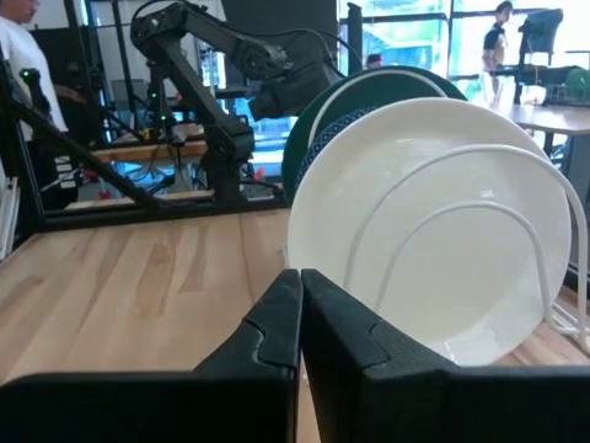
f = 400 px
- Check which of point (588, 215) and point (82, 219) is farther from the camera.
- Point (588, 215).
- Which sits closer to the camera, point (534, 32) or point (261, 201), in this frame?
- Point (261, 201).
- i need the depth for point (31, 128)
A rough figure will do.
- 26 in.
- What is the distance between the camera and point (150, 217)? A rough figure will do.
- 29 in.
- Depth of point (58, 26) from the viewer? A rough figure will do.
- 118 in.
